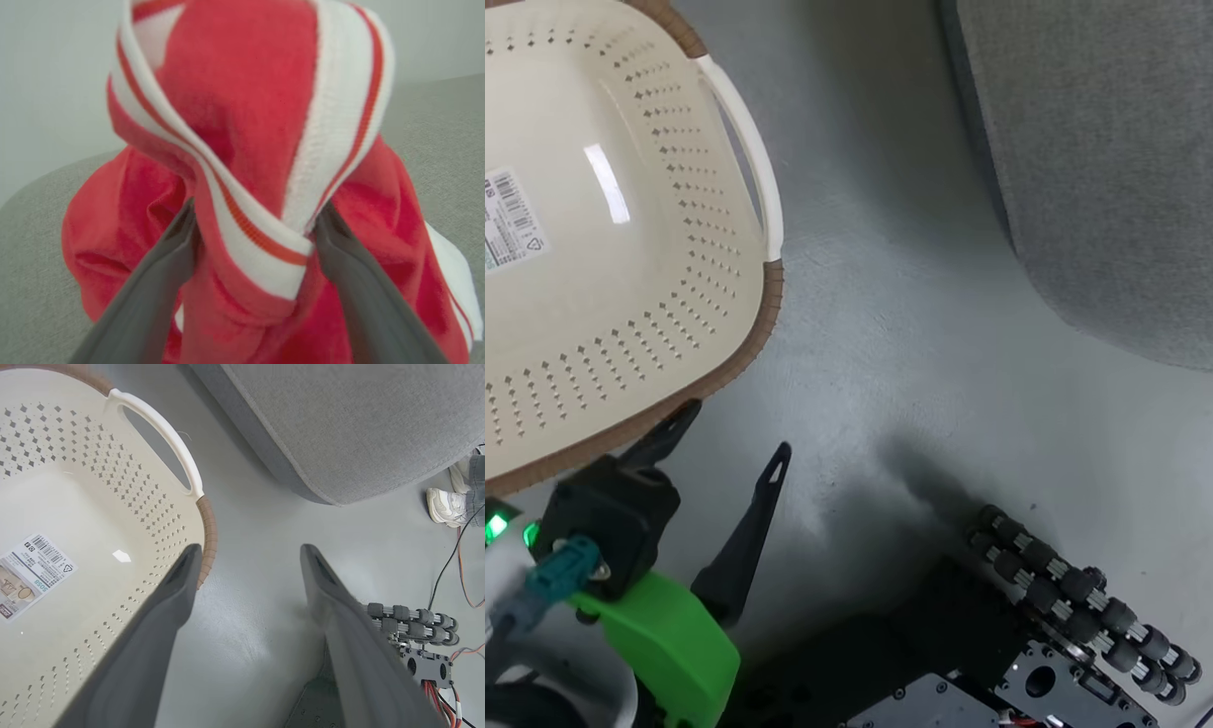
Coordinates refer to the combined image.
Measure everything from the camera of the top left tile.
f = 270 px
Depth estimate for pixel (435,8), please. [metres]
0.487 m
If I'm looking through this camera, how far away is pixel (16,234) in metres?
0.202 m
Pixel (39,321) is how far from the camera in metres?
0.151 m
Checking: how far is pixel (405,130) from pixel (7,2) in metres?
0.466 m
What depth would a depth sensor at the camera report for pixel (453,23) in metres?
0.531 m
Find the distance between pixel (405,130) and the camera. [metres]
0.298 m
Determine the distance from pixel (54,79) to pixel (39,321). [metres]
0.332 m
